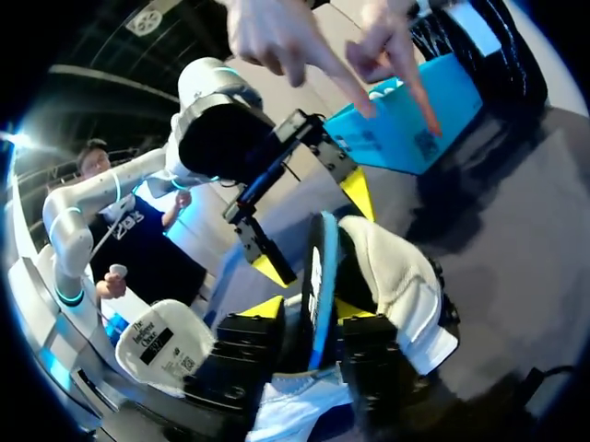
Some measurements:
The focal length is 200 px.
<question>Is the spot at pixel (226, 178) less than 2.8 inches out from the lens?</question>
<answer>No.</answer>
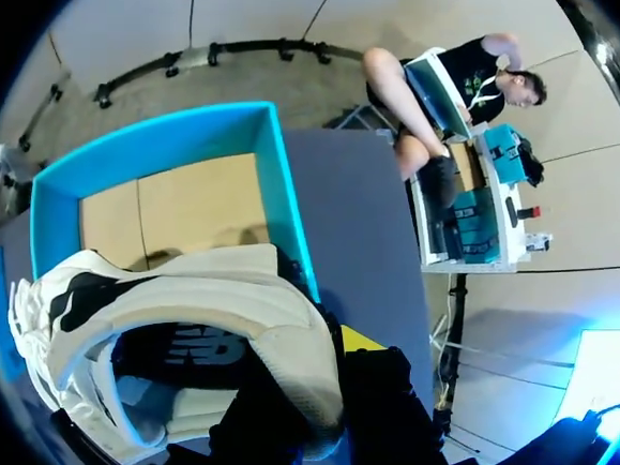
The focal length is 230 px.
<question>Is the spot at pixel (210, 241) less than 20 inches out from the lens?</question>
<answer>Yes.</answer>
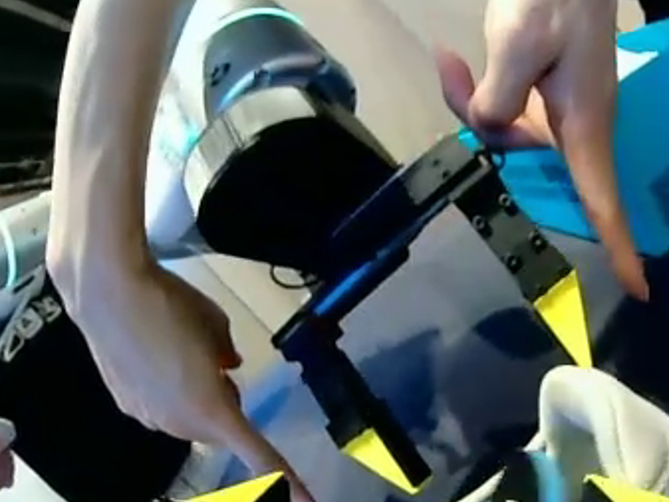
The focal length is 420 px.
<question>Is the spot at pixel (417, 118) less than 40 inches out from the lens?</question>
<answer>No.</answer>
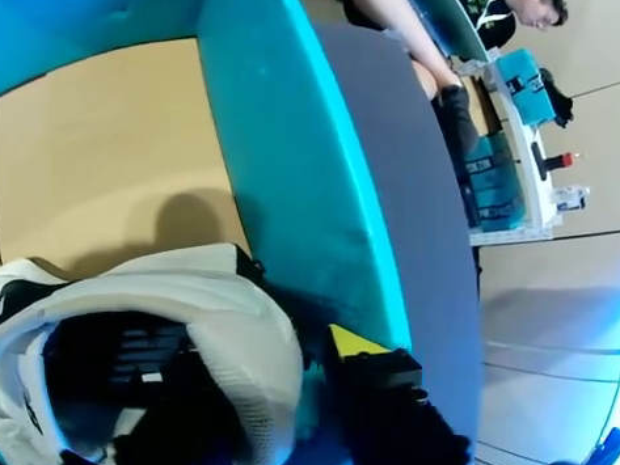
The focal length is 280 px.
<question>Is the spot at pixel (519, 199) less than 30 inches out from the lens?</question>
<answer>No.</answer>
